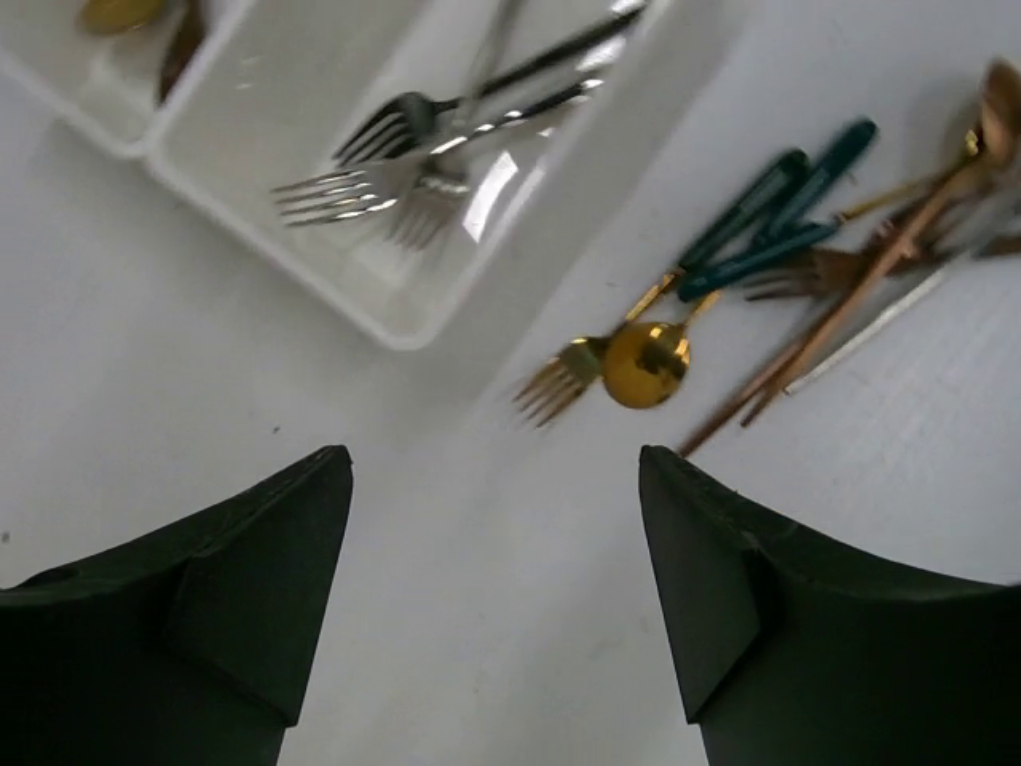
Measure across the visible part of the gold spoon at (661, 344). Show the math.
Physical size ≈ 3.6 cm
Edges: (624, 329), (690, 357)
Size in the image = √((690 − 624)² + (357 − 329)²) = 72 px
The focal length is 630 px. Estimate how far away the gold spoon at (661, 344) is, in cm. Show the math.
Depth = focal length × physical size / size in the image = 630 × 3.6 / 72 = 31.5 cm
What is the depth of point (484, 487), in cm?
33.2
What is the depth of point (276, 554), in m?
0.105
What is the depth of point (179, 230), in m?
0.350
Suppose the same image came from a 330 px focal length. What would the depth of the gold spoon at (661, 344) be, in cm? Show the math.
Depth = focal length × physical size / size in the image = 330 × 3.6 / 72 = 16.5 cm
